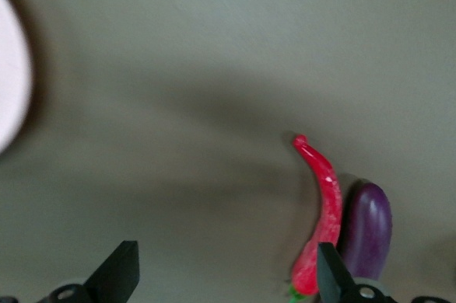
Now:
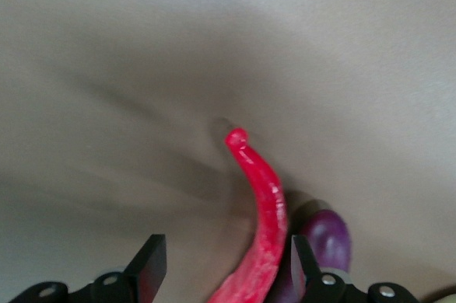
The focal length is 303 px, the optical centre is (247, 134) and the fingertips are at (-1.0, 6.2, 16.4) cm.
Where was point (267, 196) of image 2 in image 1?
[325, 175]
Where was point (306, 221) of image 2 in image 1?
[355, 192]
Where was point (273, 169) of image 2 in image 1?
[327, 159]
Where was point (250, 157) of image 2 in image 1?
[310, 152]
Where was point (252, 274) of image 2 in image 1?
[323, 232]
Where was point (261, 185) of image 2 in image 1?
[320, 168]
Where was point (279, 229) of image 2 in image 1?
[336, 197]
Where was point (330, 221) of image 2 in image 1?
[371, 189]
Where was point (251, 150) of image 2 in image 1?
[310, 147]
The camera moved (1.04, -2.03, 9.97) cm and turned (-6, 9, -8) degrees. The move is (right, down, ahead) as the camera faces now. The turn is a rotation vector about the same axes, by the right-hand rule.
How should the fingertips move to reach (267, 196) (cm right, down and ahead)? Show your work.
Match in image 1: (325, 175)
Lens distortion: small
With the camera's turn undone = (325, 175) rotated by (6, -9, 8) degrees = (271, 149)
Parallax in y = 149 - 196 = -47 px
Pixels from centre = 149 - 134 = 15 px
Depth = (focal length · move down - pixels from centre · move ahead) / parallax = (303 · (-2.03) - 15 · 9.97) / (-47) = (-615.09 - 149.55) / (-47) = -764.64 / (-47) = 16.3 cm
Right of the camera = (x - centre x) · depth / focal length = (267 - 247) · 16.3 / 303 = 1.1 cm
Down from the camera = (y - centre y) · depth / focal length = (196 - 134) · 16.3 / 303 = 3.3 cm
From the fingertips = (right, down, depth) - fingertips = (1.1, 3.3, 16.3) - (-1.0, 6.2, 16.4) = (2.1, -2.9, -0.1) cm
Between the fingers? no
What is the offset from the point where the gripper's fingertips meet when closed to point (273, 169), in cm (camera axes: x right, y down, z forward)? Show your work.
Match in image 1: (327, 159)
Lens distortion: small
With the camera's turn undone = (327, 159) rotated by (6, -9, 8) degrees = (276, 134)
Parallax in y = 134 - 169 = -35 px
Pixels from centre = 134 - 134 = 0 px
Depth = (focal length · move down - pixels from centre · move ahead) / parallax = (303 · (-2.03) - 0 · 9.97) / (-35) = (-615.09 - 0) / (-35) = -615.09 / (-35) = 17.6 cm
Right of the camera = (x - centre x) · depth / focal length = (273 - 247) · 17.6 / 303 = 1.5 cm
Down from the camera = (y - centre y) · depth / focal length = (169 - 134) · 17.6 / 303 = 2.0 cm
From the fingertips = (right, down, depth) - fingertips = (1.5, 2.0, 17.6) - (-1.0, 6.2, 16.4) = (2.5, -4.2, 1.2) cm
Between the fingers? no
